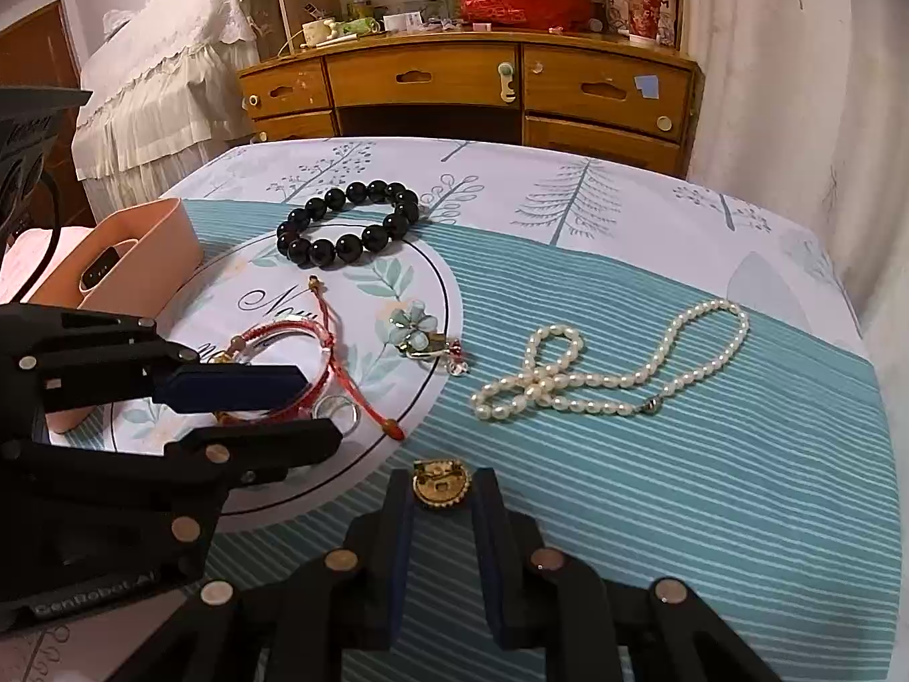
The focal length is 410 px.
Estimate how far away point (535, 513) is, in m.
0.125
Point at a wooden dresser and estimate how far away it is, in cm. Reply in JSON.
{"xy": [473, 86], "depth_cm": 71.3}
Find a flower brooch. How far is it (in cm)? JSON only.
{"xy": [415, 329], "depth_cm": 18.1}
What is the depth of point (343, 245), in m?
0.212
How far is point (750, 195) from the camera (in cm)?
36.7
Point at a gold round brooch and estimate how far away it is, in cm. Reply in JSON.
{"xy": [441, 482], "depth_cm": 13.2}
